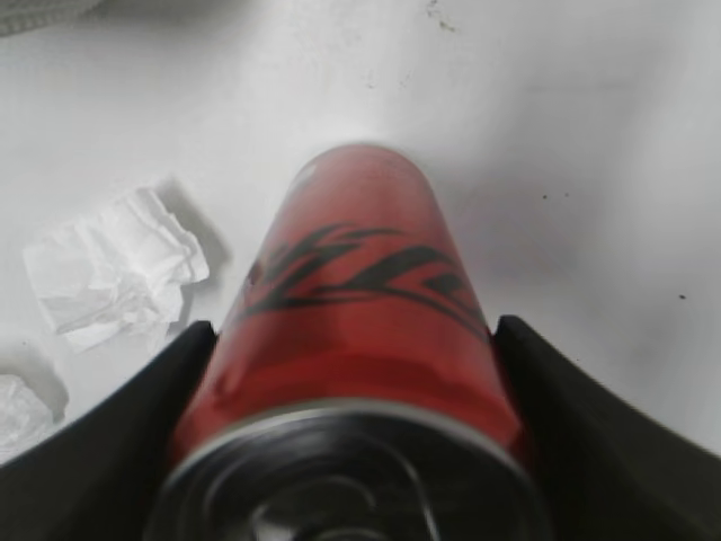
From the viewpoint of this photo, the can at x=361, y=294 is 9.0 cm away.
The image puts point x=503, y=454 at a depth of 7.3 cm.
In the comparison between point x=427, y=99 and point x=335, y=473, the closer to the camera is point x=335, y=473.
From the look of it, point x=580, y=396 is 8.7 cm from the camera.
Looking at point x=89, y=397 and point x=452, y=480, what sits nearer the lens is point x=452, y=480.
